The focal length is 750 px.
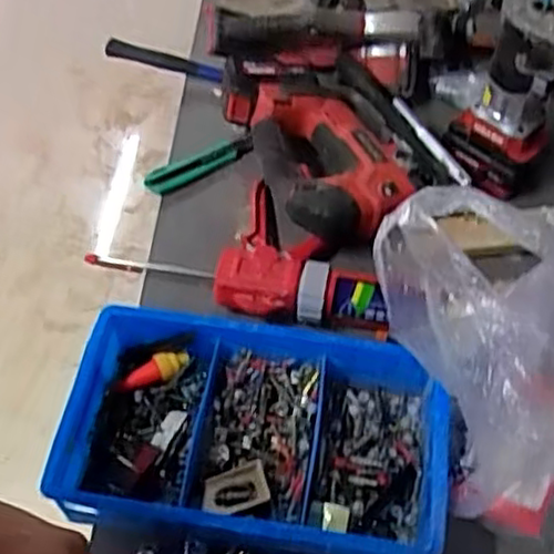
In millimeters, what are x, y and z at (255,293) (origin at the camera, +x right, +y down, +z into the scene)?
(-23, 17, 802)

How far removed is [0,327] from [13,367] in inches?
3.66

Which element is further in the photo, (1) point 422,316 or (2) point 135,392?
(2) point 135,392

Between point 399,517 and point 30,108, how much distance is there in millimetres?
1713

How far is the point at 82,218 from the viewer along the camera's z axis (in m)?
1.827

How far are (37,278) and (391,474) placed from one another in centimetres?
115.0

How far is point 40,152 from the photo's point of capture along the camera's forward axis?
77.48 inches

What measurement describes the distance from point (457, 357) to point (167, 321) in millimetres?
294

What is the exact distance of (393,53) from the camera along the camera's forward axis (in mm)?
975

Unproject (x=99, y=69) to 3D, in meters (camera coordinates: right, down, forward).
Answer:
(-0.478, -0.559, 2.028)

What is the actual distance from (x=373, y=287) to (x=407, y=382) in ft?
0.360

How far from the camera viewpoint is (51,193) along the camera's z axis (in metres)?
1.895

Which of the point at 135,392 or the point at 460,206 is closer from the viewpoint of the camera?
the point at 460,206

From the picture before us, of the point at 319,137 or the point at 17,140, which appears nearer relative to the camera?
the point at 319,137

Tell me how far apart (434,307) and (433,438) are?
15.3cm

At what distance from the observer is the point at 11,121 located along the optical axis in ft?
6.738

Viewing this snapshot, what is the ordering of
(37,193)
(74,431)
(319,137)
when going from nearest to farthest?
(74,431)
(319,137)
(37,193)

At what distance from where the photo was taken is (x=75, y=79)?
6.751 ft

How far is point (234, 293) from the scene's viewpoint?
31.85 inches

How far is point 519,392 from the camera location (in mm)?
560

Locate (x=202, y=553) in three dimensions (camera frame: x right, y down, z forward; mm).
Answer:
(-67, 250, 682)

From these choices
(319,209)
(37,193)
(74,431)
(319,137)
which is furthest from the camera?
(37,193)

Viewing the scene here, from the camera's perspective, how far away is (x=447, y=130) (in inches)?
37.75
